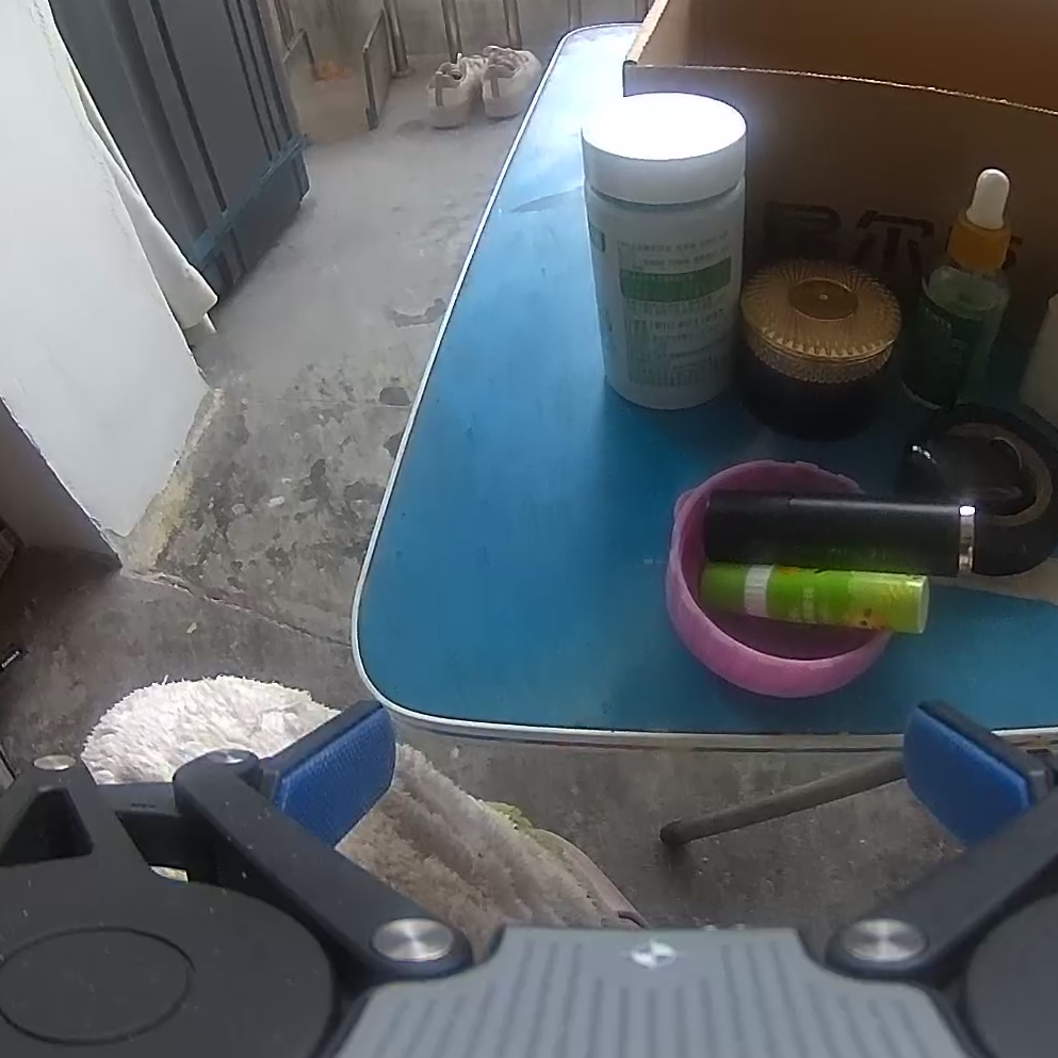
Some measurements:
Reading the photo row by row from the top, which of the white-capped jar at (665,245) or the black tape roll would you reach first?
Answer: the white-capped jar
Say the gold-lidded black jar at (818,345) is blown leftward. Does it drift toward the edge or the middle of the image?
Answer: the middle
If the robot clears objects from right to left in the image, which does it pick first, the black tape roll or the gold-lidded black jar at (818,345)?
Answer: the black tape roll
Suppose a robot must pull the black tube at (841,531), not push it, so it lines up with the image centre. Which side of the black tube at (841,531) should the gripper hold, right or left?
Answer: left
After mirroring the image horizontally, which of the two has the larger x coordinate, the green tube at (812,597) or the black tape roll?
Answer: the green tube
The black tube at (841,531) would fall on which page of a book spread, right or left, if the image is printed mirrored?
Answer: left
